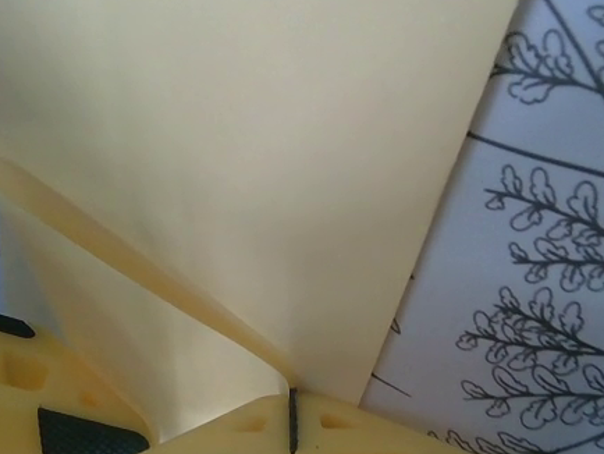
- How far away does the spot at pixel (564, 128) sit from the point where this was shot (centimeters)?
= 5.7
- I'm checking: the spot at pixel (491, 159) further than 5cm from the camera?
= yes
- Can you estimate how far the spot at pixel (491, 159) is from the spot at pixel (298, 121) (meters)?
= 0.025
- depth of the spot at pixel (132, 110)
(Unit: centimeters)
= 8.7
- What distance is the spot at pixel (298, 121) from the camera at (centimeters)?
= 7.2
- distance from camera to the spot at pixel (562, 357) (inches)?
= 2.6
